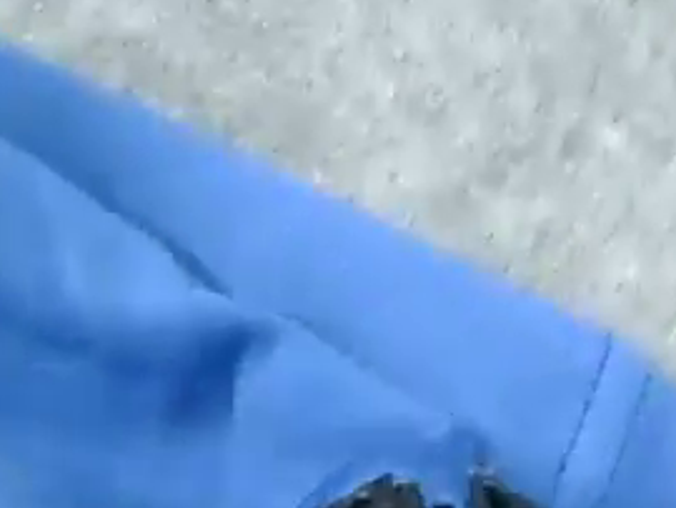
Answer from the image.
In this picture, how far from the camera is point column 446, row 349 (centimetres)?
The camera is 16 centimetres from point column 446, row 349.
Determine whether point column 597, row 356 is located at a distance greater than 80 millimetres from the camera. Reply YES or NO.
YES.
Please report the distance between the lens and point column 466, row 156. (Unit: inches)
It's about 8 inches away.
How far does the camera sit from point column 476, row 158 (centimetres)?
About 19 centimetres.
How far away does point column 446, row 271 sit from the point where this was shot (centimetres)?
Depth: 16 centimetres.
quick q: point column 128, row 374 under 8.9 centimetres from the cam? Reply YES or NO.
NO.
